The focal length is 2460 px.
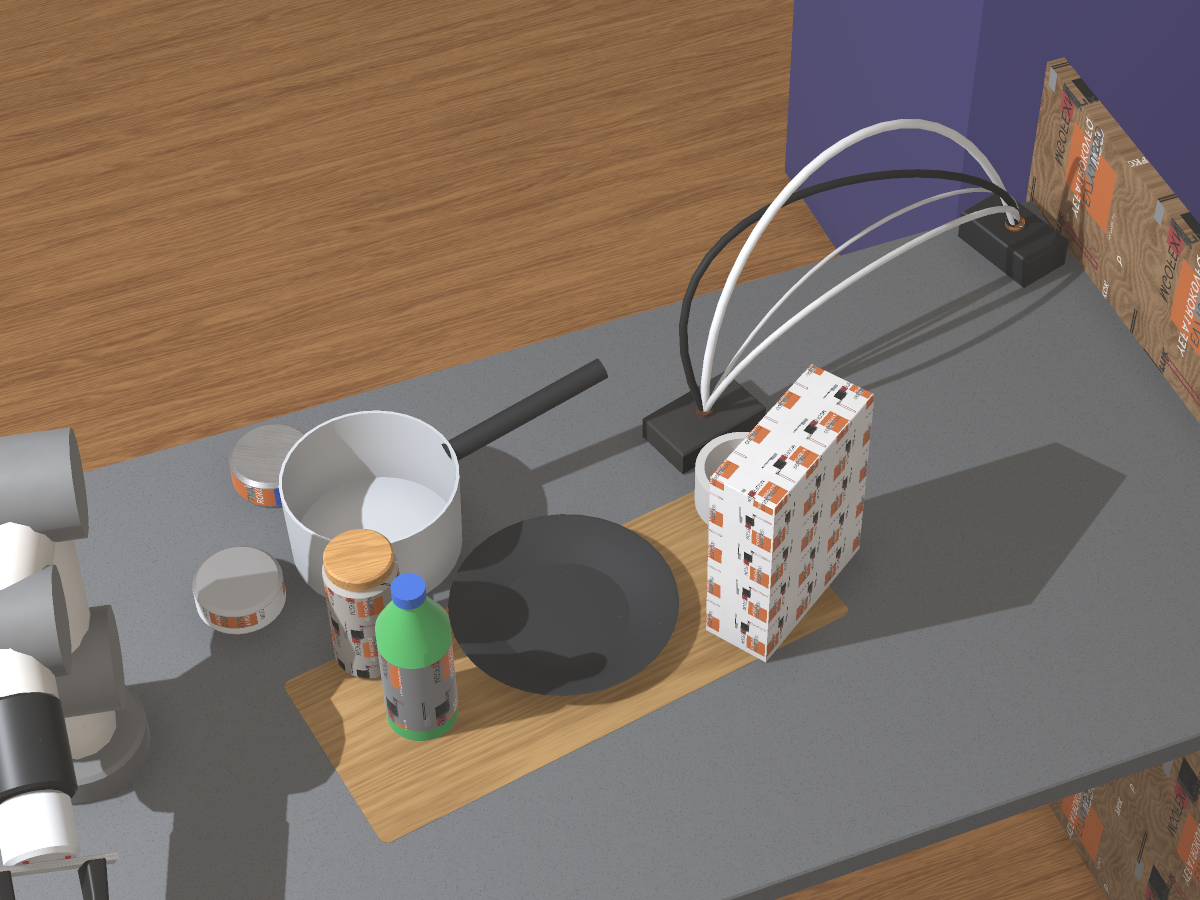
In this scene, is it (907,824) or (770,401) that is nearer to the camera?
(907,824)

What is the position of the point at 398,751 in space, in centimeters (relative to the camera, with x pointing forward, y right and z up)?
(221.9, -18.2, -27.2)

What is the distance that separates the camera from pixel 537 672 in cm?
226.5

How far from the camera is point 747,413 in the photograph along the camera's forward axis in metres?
2.449

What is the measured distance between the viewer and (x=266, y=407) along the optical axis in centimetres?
364.4

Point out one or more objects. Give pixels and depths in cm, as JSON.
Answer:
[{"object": "plate", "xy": [563, 605], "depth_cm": 232.3}, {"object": "pot", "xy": [395, 481], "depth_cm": 243.0}]

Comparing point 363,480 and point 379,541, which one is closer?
point 379,541

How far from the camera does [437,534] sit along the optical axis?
2294 millimetres

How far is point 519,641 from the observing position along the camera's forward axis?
2.295 metres

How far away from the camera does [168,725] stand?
7.358 feet

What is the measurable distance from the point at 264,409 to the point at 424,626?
156.8 cm

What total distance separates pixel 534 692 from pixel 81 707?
1.327 feet

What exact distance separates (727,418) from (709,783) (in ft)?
1.363

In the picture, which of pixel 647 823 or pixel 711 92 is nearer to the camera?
pixel 647 823

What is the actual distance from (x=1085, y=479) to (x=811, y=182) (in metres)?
1.517

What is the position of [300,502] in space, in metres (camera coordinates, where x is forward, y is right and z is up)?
(2.386, -0.290, -0.051)

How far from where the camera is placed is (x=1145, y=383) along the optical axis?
2509mm

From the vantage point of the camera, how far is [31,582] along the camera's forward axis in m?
1.986
